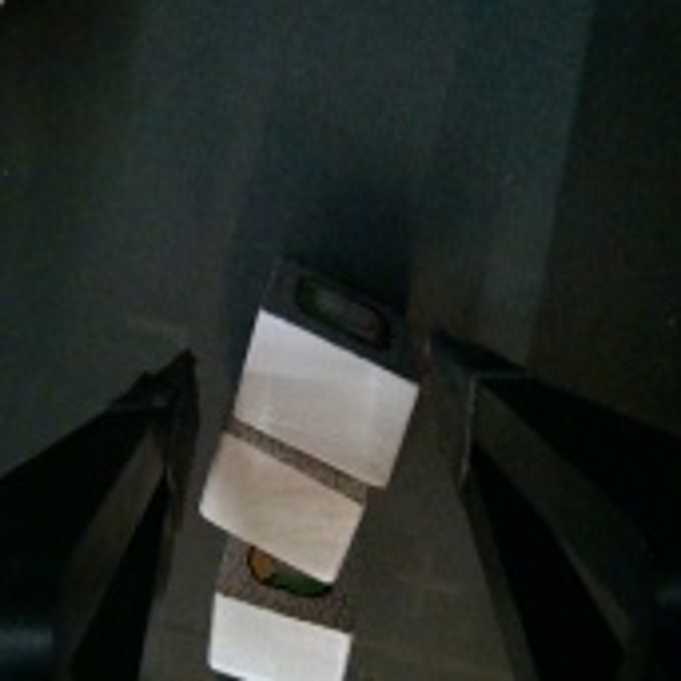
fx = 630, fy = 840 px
Q1. From the camera's viewpoint, is the spot at pixel (x=9, y=392) closer in than the surface at (x=256, y=531)?
A1. No.

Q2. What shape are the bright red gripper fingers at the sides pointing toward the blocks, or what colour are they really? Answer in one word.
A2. Black

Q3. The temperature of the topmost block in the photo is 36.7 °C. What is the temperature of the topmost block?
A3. The temperature of the topmost block is 36.7 °C.

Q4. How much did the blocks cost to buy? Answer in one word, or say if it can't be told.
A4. Unknown

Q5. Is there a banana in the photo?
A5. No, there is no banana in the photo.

